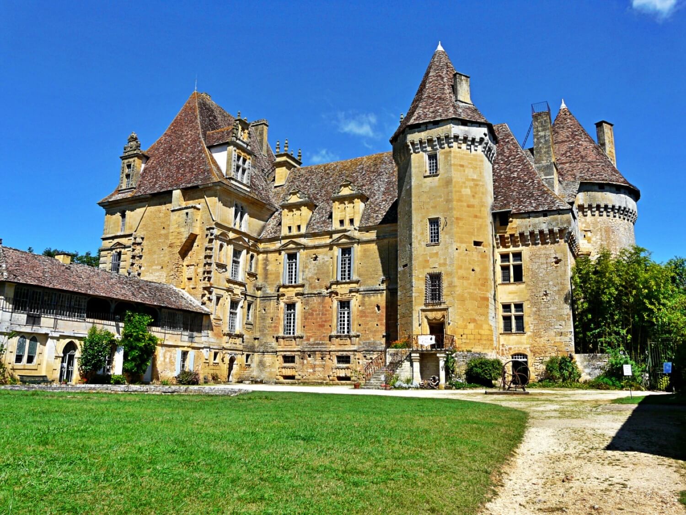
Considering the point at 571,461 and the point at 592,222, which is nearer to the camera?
the point at 571,461

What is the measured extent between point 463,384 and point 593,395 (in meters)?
5.71

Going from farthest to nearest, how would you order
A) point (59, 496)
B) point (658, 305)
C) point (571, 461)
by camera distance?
point (658, 305), point (571, 461), point (59, 496)

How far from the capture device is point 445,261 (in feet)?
87.9

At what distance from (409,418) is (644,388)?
17.3 metres

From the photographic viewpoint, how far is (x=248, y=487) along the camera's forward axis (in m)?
5.64

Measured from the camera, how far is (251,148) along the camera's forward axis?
3797 cm

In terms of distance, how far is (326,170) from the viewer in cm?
3669

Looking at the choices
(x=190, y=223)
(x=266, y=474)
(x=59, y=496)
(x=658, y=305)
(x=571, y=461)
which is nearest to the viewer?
(x=59, y=496)

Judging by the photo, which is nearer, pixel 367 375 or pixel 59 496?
pixel 59 496

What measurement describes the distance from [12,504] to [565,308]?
26.1 m

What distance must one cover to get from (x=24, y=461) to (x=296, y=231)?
28.0 m

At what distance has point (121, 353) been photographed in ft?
81.1

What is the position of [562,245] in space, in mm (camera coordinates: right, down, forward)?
(10703, -579, 27562)

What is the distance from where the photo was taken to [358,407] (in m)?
13.3

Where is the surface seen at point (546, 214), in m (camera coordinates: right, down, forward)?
(10.00, -2.09, 27.84)

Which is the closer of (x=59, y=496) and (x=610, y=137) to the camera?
(x=59, y=496)

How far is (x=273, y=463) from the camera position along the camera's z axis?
21.7 feet

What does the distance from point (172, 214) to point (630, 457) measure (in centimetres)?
2773

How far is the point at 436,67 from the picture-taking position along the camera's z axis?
100.0 ft

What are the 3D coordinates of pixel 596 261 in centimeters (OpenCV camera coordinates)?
(1255, 18, 2800)

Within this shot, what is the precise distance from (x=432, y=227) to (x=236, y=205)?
11919 mm

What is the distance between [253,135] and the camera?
131 ft
